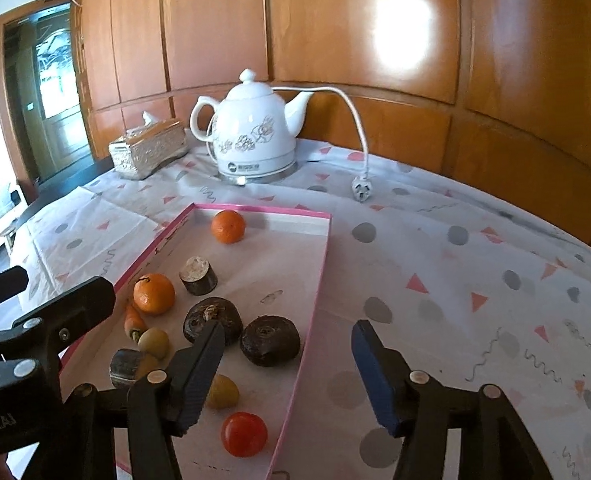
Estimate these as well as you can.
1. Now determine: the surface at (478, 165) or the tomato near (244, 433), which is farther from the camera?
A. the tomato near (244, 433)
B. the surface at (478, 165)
B
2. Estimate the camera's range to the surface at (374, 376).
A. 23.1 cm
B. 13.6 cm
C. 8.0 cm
C
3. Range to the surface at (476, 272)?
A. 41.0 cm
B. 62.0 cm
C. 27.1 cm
C
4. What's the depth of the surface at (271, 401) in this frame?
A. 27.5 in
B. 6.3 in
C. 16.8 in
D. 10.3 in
B
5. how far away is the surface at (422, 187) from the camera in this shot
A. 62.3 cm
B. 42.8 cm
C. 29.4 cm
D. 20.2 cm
B
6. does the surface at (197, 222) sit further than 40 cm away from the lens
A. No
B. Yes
A
